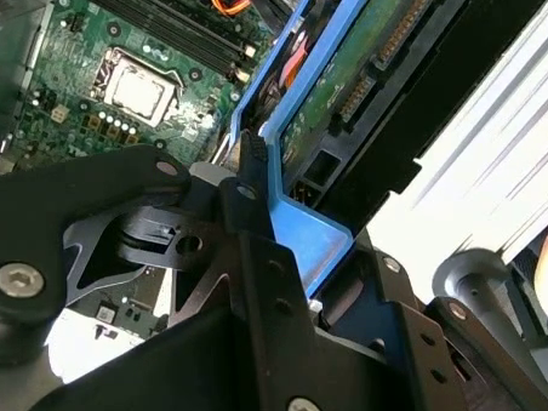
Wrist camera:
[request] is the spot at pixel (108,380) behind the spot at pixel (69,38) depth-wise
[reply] No.
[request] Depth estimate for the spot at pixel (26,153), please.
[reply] About 44.7 centimetres.
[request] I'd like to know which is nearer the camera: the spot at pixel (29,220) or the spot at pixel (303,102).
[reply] The spot at pixel (29,220), by the look of it.
